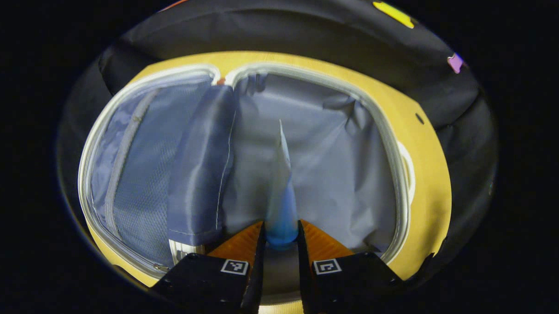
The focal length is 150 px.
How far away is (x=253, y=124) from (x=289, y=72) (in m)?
0.096

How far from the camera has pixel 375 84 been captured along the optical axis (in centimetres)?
33.7

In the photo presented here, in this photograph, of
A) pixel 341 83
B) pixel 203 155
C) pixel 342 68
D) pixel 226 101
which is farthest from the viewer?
pixel 342 68

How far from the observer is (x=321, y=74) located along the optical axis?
16.9 centimetres

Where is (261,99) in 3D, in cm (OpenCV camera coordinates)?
(-2.8, -9.7, 20.0)

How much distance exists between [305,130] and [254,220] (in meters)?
0.142

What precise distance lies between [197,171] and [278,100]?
0.166 m

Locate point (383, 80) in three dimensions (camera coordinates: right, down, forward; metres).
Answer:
(0.363, -0.313, 0.350)

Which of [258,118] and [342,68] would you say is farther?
[342,68]

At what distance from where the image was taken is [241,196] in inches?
5.73

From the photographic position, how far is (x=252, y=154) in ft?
0.549

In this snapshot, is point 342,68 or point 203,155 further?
point 342,68

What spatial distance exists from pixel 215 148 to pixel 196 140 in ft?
0.061

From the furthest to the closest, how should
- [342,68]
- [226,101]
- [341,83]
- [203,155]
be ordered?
[342,68] > [341,83] > [226,101] > [203,155]

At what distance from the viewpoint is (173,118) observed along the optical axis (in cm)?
13.1

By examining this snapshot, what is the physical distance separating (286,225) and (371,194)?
0.370 feet

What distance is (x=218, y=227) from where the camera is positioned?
10.7cm

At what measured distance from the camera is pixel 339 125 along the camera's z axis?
0.202 m

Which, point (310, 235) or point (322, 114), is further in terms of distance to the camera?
point (322, 114)

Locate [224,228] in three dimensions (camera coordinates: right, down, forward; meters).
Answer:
(-0.057, 0.082, 0.125)

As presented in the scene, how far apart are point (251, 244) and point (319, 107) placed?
221mm

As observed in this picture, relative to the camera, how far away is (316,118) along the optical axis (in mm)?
205

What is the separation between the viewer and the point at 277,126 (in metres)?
0.189
